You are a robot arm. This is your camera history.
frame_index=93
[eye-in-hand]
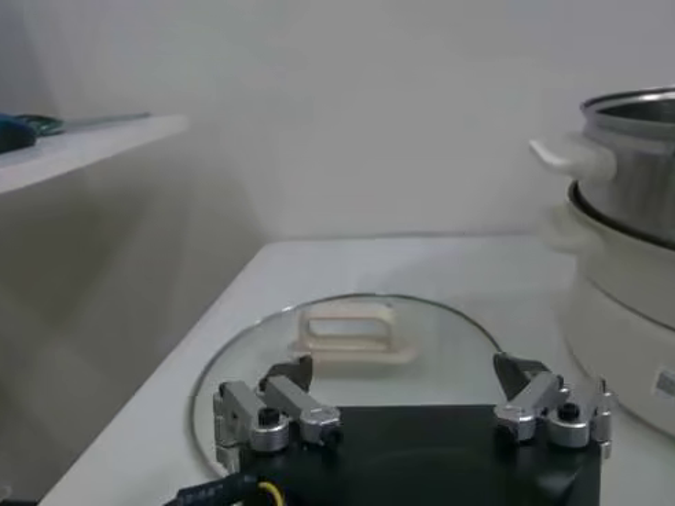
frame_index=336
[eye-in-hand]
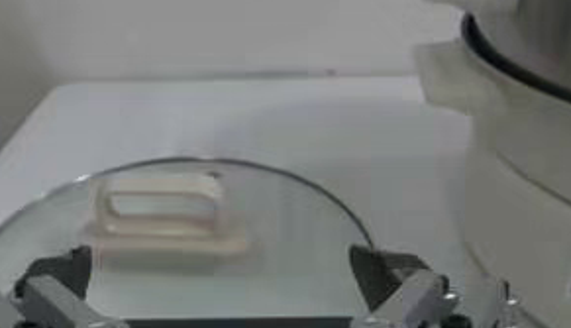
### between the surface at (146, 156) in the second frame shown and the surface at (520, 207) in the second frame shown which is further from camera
The surface at (146, 156) in the second frame shown

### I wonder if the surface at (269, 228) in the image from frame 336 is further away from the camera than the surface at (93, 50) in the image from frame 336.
No

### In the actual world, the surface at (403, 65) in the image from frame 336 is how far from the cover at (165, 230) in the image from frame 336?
39.6 centimetres

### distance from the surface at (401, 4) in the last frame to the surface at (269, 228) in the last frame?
33.2 centimetres

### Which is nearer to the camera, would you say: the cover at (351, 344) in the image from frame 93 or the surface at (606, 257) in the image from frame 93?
The surface at (606, 257) in the image from frame 93

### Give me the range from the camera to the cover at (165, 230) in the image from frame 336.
42.1 centimetres

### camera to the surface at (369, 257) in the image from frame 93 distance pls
64.3 centimetres

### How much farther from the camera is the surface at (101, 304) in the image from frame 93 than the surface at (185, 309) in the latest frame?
46.6 centimetres

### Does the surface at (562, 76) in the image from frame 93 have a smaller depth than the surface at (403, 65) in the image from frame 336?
Yes

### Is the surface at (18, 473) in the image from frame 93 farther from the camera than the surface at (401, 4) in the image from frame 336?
Yes

